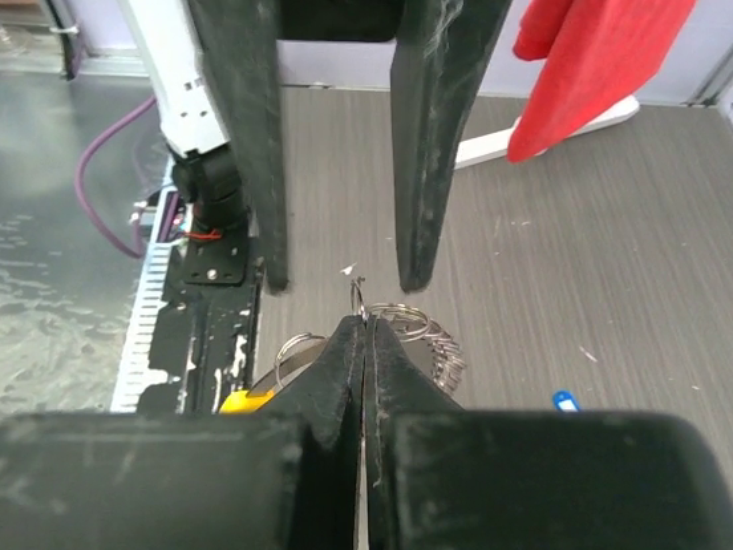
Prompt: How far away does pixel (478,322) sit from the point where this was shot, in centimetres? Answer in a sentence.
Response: Pixel (478,322) lies at roughly 60 centimetres from the camera.

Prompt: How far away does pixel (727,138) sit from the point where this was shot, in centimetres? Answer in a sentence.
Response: Pixel (727,138) lies at roughly 79 centimetres from the camera.

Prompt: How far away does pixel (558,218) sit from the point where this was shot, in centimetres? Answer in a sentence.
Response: Pixel (558,218) lies at roughly 69 centimetres from the camera.

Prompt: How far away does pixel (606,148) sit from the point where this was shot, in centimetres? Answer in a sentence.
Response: Pixel (606,148) lies at roughly 76 centimetres from the camera.

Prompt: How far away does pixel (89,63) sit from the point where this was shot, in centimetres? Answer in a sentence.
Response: Pixel (89,63) lies at roughly 77 centimetres from the camera.

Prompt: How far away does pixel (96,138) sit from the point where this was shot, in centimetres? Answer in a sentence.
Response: Pixel (96,138) lies at roughly 70 centimetres from the camera.

